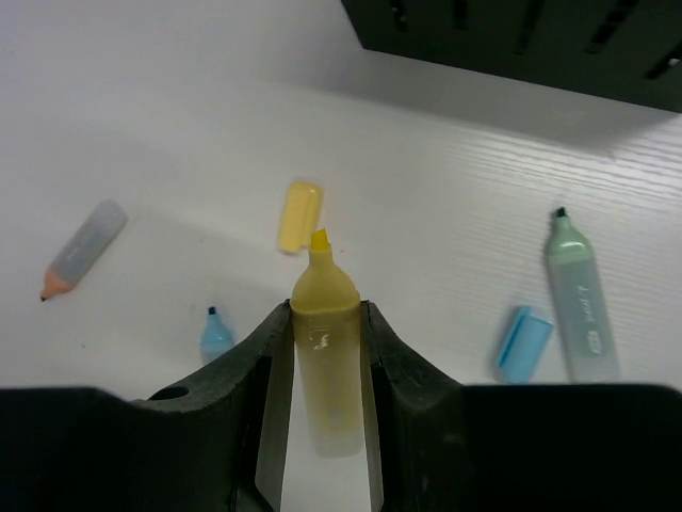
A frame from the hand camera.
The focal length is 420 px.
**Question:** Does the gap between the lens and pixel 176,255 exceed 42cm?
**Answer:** no

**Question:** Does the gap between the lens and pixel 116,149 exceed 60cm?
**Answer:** no

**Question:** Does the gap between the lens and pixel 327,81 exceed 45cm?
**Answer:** no

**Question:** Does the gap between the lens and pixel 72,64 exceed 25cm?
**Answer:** yes

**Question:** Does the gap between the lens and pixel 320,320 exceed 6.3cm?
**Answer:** yes

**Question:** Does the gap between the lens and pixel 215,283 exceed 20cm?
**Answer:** yes

